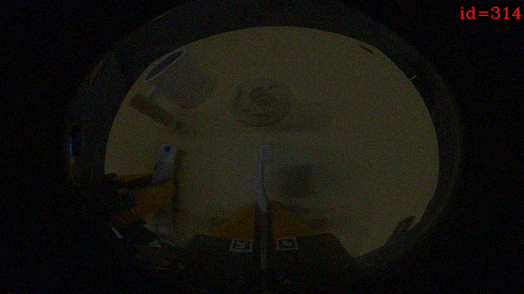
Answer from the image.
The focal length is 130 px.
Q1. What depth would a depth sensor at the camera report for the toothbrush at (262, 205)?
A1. 5.4 in

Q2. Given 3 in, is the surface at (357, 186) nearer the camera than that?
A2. No

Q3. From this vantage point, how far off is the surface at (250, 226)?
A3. 3.5 in

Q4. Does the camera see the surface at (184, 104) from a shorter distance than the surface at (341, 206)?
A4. No

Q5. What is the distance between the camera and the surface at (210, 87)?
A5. 7.1 in

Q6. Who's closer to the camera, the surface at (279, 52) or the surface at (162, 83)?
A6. The surface at (162, 83)

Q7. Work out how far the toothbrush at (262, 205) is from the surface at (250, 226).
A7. 1.9 in

